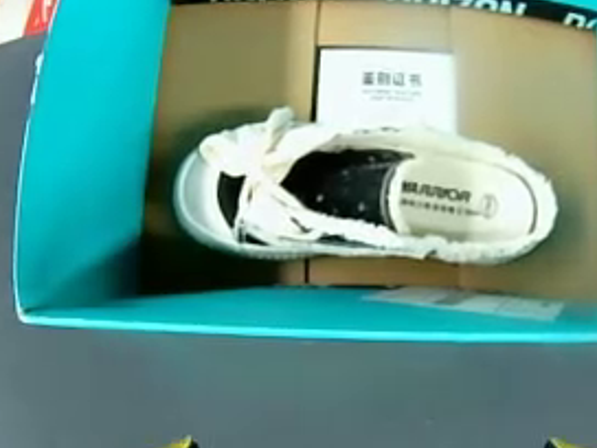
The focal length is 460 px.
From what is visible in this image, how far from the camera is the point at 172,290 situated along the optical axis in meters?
0.362

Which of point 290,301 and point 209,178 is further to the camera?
point 209,178

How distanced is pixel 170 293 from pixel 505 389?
0.905ft

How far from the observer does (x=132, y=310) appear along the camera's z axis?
0.239m

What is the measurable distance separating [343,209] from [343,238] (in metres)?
0.026

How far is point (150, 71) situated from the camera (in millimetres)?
373

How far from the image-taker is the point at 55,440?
371 millimetres

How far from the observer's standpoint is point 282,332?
0.620 feet

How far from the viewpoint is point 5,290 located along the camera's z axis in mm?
398

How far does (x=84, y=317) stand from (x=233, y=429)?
0.603 feet

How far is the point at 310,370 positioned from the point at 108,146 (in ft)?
0.740

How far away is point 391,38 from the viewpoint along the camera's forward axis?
1.190 feet

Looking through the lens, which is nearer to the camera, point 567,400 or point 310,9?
point 567,400

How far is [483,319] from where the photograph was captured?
209 mm

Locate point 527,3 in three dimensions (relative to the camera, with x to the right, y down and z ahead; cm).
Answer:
(18.1, -19.4, 32.5)

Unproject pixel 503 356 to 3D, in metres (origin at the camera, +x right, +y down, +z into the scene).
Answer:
(0.155, 0.100, 0.318)

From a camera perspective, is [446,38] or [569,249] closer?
[569,249]

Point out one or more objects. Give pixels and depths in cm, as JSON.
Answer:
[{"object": "teal box", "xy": [91, 163], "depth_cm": 29.4}]
